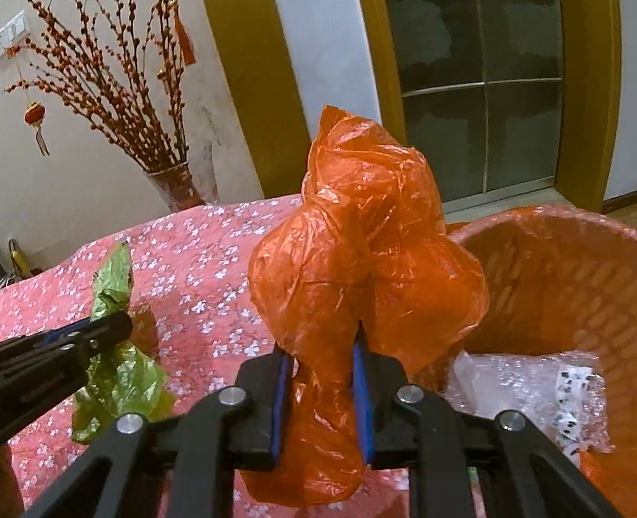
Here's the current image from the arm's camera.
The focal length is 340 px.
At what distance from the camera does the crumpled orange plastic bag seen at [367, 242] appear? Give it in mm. From the lens, the crumpled orange plastic bag seen at [367, 242] is about 118 millimetres away.
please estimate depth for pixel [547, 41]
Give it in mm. Looking through the camera, pixel [547, 41] is about 932 millimetres away.
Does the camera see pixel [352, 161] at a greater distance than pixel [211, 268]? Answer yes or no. no
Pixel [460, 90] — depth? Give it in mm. From the lens, pixel [460, 90] is about 1074 millimetres away.
